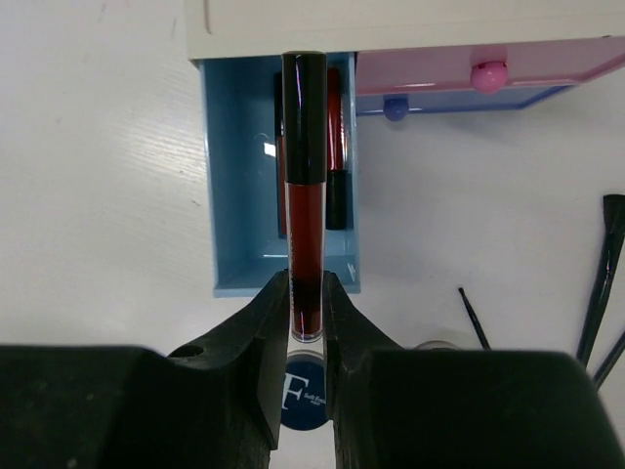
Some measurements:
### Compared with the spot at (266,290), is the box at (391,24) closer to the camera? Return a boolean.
false

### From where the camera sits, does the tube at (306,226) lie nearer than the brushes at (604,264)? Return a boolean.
true

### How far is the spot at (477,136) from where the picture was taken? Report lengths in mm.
about 331 millimetres

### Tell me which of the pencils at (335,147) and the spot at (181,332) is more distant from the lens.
the spot at (181,332)

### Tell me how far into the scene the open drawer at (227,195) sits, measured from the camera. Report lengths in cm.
about 20.9 centimetres

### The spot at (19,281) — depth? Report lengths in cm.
about 35.3 centimetres

